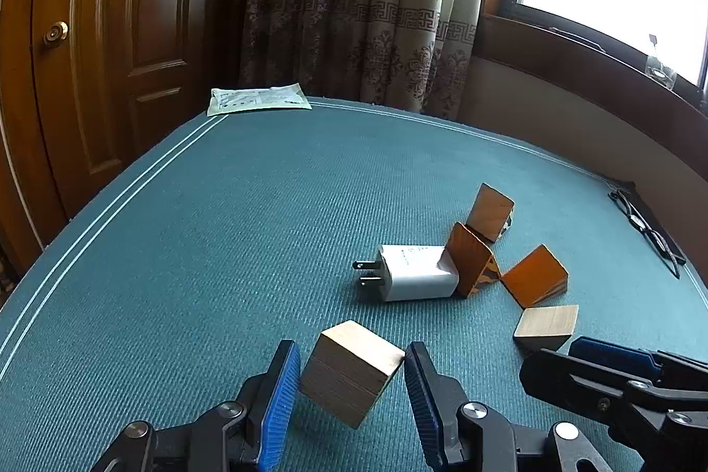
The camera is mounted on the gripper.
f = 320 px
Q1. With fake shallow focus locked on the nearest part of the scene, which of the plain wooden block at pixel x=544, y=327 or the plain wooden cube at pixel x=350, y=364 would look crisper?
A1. The plain wooden cube

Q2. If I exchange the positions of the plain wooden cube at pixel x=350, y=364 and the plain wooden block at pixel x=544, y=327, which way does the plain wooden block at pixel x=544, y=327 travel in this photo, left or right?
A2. Left

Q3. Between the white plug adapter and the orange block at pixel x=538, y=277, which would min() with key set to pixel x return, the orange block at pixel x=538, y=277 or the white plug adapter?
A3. The white plug adapter

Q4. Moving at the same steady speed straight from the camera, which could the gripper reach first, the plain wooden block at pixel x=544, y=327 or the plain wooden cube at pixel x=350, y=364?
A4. The plain wooden cube

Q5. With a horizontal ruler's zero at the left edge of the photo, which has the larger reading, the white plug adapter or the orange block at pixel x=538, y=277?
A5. The orange block

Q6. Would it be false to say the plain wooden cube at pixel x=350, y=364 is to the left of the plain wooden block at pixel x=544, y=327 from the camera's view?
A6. No

